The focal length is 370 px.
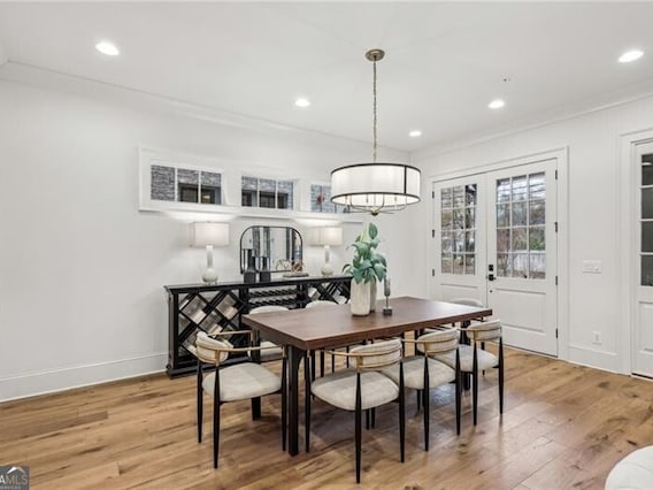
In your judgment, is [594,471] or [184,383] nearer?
[594,471]

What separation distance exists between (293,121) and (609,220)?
367 centimetres

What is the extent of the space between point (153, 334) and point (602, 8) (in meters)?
4.67

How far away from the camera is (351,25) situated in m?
2.66

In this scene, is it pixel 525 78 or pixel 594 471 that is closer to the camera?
pixel 594 471

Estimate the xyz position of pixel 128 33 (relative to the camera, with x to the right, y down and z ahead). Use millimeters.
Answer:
(-1456, -1549, 2747)

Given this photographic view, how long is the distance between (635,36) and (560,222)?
203cm

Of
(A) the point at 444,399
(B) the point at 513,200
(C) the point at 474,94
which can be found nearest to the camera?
(A) the point at 444,399

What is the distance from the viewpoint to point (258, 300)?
4.37 meters

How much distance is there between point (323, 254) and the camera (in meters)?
5.18

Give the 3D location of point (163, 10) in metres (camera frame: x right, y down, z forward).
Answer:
(-1.08, -1.55, 2.48)

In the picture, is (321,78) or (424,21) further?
(321,78)

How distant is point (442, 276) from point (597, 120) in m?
2.76

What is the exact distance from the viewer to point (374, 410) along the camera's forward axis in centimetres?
292

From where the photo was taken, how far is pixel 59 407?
3085mm

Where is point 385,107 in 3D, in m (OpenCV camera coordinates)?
(0.67, -1.55, 4.22)

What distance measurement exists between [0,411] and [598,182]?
597 centimetres

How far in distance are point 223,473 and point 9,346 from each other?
2.45 meters

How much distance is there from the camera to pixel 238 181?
177 inches

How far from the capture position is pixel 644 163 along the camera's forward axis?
3744 millimetres

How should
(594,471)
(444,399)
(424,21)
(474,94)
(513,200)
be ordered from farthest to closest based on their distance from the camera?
1. (513,200)
2. (474,94)
3. (444,399)
4. (424,21)
5. (594,471)

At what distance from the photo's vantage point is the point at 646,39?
288cm

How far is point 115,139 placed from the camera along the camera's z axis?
3765 millimetres
